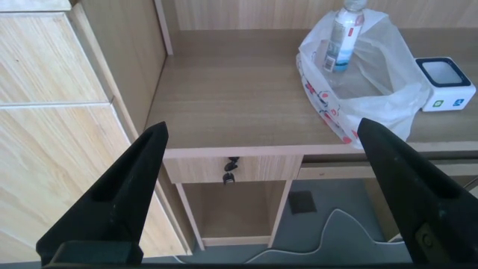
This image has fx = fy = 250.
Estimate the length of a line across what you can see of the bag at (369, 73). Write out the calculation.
Physical size ≈ 21.6 cm
Edge pixels: (313, 105), (410, 52)
Size in pixels = sqrt((410 - 313)^2 + (105 - 52)^2) = 111 px
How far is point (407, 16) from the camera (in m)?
0.730
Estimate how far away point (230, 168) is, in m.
0.485
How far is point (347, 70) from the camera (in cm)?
59.8
